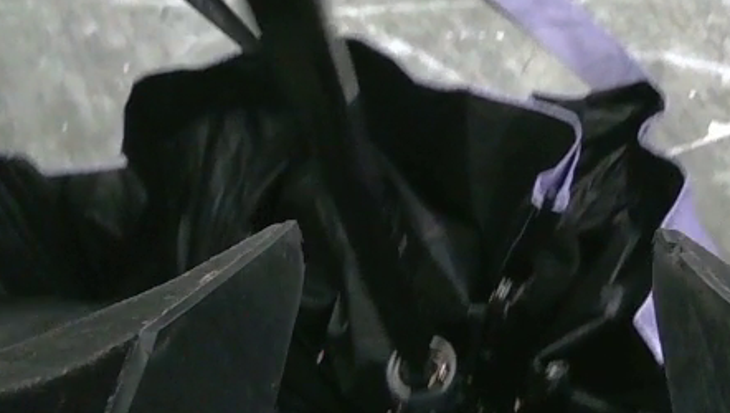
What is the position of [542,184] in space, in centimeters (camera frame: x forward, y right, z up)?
(22.9, 5.8, 0.7)

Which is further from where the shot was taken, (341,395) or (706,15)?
(706,15)

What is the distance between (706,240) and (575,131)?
136 millimetres

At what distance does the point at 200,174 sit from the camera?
13.83 inches

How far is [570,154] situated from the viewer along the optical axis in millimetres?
251

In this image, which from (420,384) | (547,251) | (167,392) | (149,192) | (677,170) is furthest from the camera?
(149,192)

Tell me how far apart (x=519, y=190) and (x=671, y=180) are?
59mm

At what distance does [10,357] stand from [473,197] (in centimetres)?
22.0

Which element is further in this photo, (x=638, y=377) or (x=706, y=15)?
(x=706, y=15)

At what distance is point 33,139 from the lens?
41.5cm

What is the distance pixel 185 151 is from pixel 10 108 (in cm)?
13.3

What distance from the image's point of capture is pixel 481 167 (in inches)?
11.37

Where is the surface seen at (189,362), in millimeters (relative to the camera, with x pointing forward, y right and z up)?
(106, -23, -21)

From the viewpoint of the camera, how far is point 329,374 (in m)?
0.294

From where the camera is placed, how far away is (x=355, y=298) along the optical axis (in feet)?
0.939

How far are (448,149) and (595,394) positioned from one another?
0.114 m

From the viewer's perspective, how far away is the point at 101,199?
342 millimetres

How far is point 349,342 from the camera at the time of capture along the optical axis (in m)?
0.288

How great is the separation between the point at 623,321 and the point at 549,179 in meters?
0.054

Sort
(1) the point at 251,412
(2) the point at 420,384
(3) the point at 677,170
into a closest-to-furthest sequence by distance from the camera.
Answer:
1. (1) the point at 251,412
2. (2) the point at 420,384
3. (3) the point at 677,170

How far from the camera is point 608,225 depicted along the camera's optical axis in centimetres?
26.7

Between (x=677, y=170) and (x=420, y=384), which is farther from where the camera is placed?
(x=677, y=170)

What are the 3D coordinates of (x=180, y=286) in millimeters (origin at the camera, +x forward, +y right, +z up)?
(117, -27, -12)
